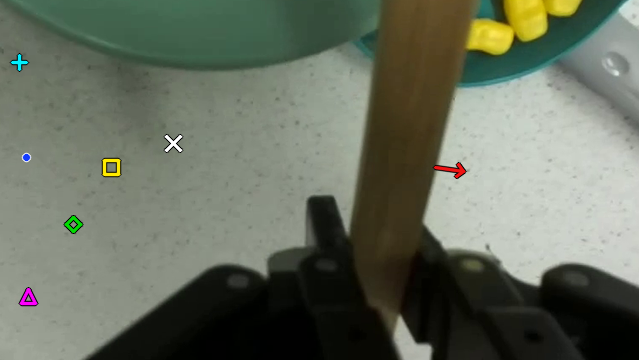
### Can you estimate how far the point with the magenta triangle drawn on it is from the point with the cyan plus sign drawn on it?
15.8 cm

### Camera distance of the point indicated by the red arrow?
31.5 cm

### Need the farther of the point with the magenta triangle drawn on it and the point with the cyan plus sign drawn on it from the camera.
The point with the magenta triangle drawn on it

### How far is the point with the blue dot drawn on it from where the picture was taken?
28.7 cm

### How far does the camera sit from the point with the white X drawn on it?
29.0 cm

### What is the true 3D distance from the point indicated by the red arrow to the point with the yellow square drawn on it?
17.3 cm

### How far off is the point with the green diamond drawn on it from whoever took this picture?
31.7 cm

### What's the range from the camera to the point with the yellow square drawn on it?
29.5 cm

